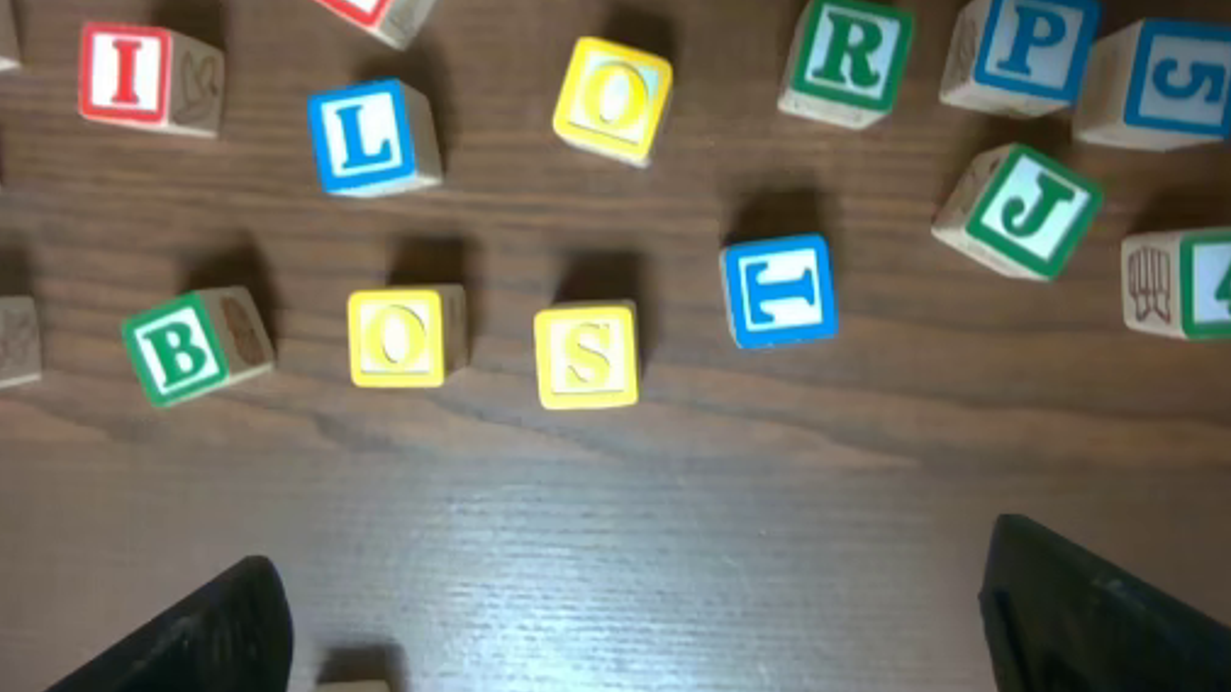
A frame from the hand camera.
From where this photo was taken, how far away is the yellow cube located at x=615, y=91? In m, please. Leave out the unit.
0.234

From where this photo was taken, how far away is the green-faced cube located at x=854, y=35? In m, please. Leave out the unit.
0.227

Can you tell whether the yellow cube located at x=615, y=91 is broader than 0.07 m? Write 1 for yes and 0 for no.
0

